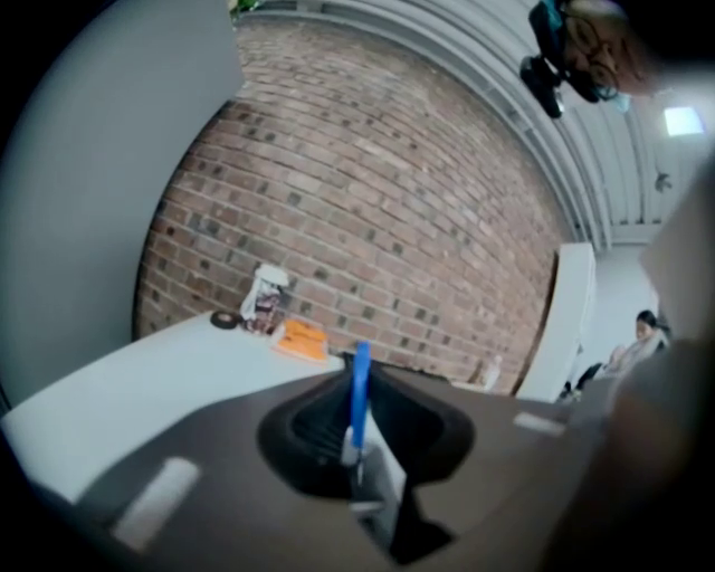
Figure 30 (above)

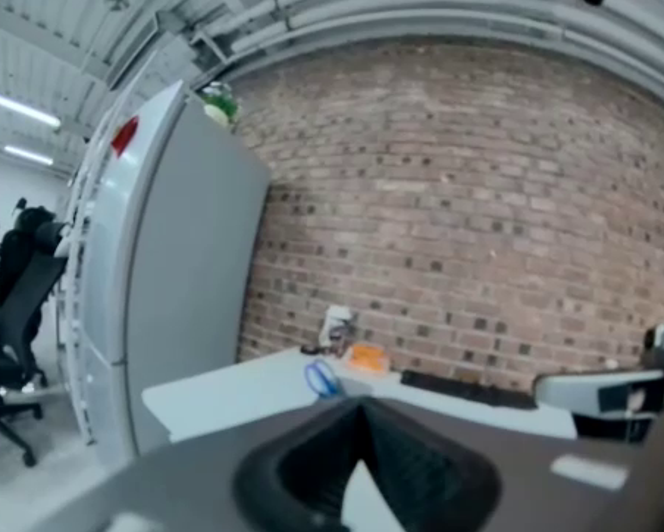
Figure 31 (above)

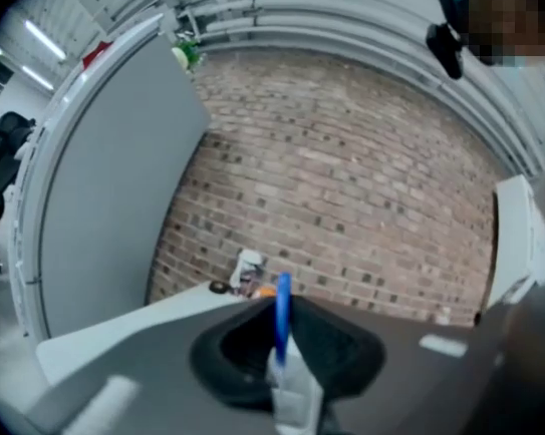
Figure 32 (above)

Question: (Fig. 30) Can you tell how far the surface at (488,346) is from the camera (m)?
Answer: 0.708 meters or so.

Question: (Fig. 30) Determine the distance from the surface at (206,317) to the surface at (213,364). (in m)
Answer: roughly 0.184 meters

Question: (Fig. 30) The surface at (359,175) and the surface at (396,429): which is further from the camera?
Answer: The surface at (359,175) is the more distant one.

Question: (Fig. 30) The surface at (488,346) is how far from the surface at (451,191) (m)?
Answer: My estimate is 0.760 meters.

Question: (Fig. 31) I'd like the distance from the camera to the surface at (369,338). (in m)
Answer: It's 0.765 meters away.

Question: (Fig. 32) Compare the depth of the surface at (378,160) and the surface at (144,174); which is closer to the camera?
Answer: The surface at (144,174) is closest.

